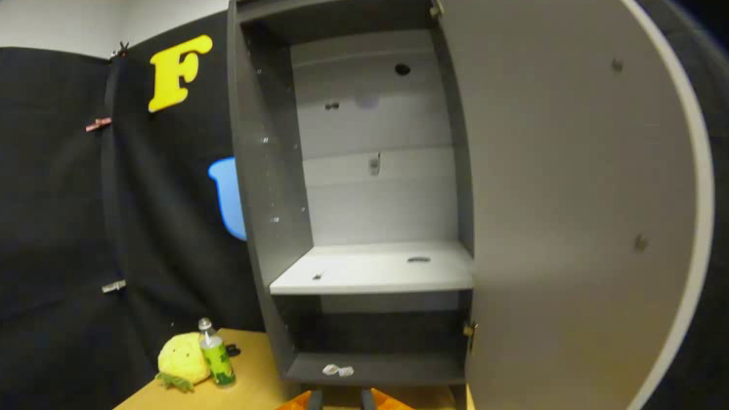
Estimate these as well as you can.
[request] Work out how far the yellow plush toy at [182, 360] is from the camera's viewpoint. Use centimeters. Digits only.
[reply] 58.3
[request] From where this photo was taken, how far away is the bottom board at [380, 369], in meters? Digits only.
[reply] 0.485
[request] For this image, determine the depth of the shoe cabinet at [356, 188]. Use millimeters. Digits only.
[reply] 693
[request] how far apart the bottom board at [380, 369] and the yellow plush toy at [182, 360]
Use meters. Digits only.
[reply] 0.485
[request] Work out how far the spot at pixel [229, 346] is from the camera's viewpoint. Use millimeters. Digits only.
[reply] 781
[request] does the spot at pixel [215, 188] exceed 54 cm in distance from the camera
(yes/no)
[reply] Yes
